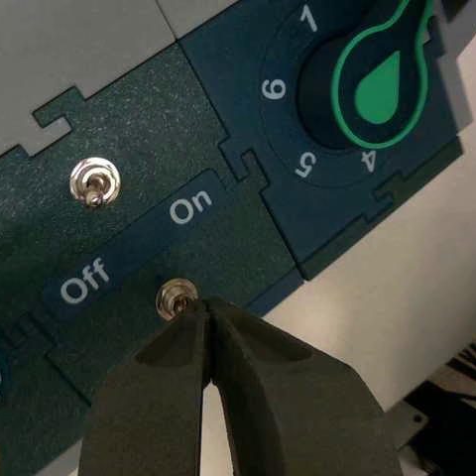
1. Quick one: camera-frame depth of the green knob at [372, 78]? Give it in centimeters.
14.9 centimeters.
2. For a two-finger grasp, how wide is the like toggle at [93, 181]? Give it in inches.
0.7 inches.
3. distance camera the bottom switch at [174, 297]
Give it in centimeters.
16.3 centimeters.
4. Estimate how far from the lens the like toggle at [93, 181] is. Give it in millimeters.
144 millimeters.
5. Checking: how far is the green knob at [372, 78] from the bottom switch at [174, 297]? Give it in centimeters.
10.5 centimeters.
